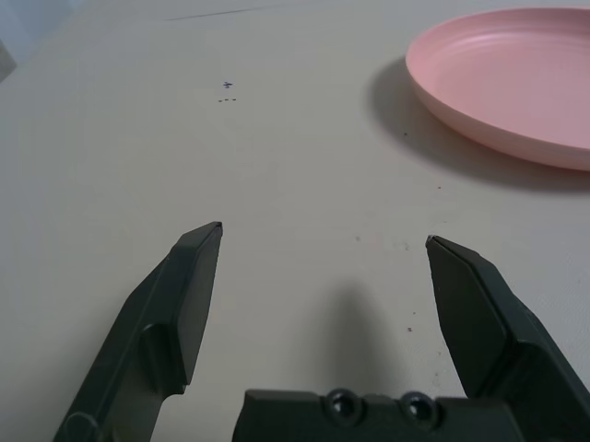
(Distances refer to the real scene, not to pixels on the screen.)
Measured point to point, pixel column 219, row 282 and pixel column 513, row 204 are 0.165 m apart.
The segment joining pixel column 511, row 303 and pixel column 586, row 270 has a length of 0.120 m.
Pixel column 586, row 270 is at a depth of 0.170 m.
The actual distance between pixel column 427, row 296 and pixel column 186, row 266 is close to 0.119 m.
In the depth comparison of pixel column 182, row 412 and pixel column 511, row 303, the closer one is pixel column 511, row 303.
